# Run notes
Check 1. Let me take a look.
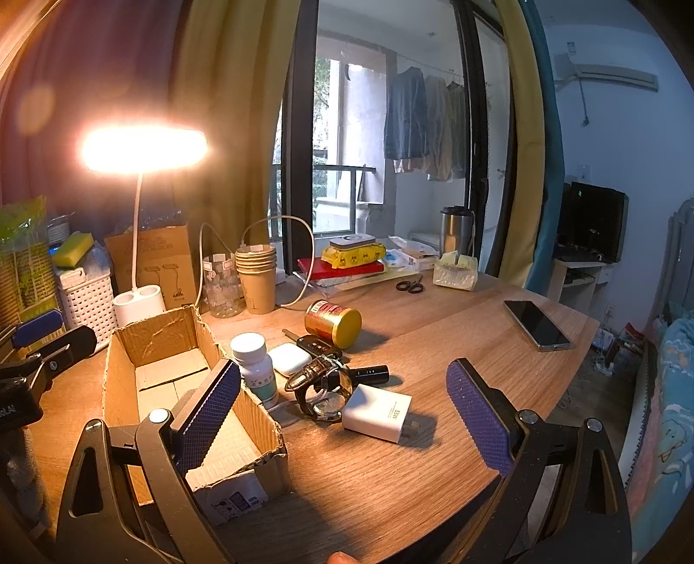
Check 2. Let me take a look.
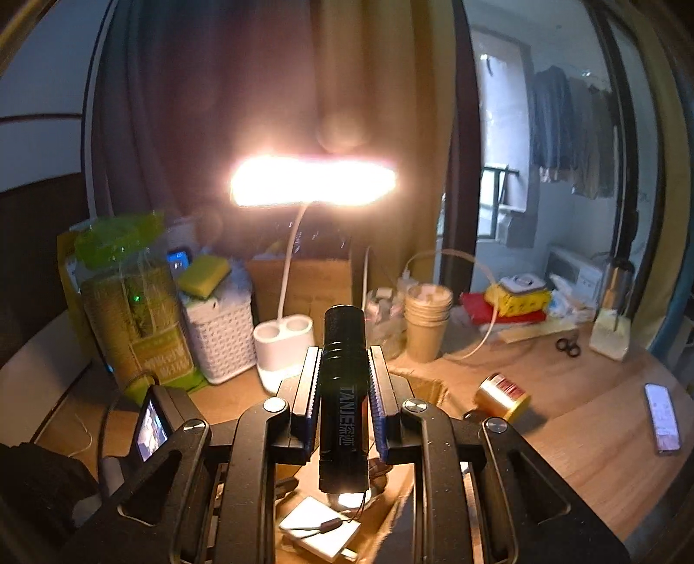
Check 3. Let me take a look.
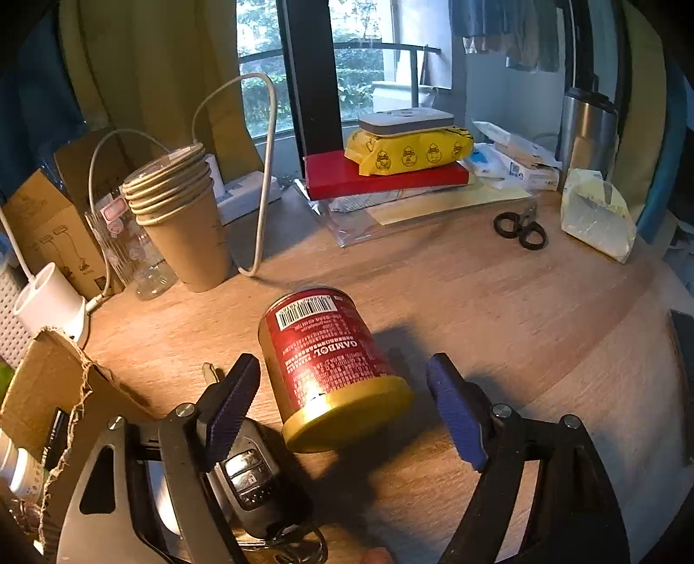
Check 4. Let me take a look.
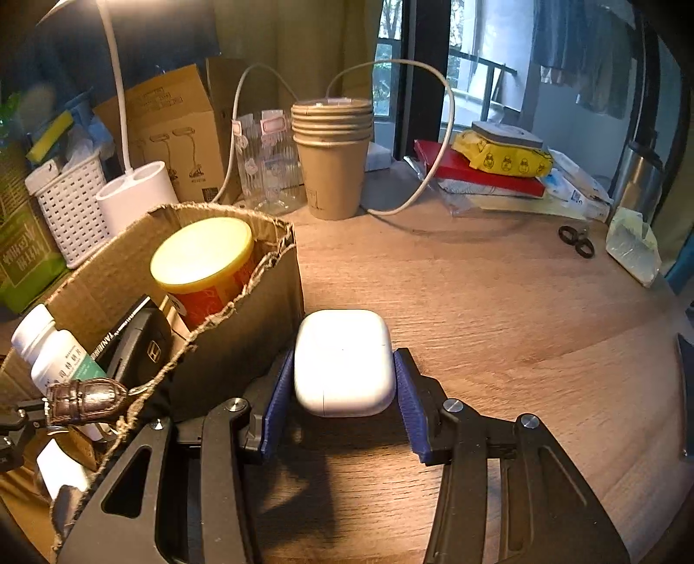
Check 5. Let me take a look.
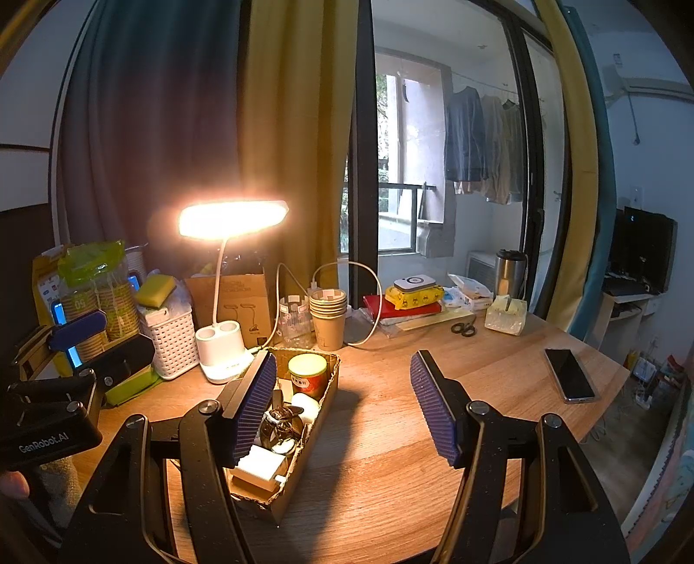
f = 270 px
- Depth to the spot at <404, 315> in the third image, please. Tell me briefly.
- 17.5 centimeters from the camera.
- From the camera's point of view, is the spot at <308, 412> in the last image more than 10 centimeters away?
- yes
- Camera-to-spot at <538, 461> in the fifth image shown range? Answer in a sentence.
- Its depth is about 5.2 centimeters.
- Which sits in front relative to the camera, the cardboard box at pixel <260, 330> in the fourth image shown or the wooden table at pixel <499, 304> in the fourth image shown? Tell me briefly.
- Should be the cardboard box.
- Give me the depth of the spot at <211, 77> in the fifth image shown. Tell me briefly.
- About 39.2 centimeters from the camera.
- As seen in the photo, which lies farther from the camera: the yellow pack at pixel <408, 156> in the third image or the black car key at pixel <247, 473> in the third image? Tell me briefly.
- The yellow pack.
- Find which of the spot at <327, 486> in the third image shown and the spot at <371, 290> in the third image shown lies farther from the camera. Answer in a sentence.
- I think the spot at <371, 290> in the third image shown.
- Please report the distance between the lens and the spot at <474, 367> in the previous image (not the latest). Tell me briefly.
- Close to 14.7 centimeters.
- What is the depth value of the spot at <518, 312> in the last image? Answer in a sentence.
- That's 51.9 centimeters.
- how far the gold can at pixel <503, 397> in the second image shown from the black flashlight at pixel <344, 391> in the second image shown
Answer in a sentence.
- I get 27.1 centimeters.
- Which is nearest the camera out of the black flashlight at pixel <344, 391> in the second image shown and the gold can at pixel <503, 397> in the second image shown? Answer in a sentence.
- The closer one is the black flashlight.
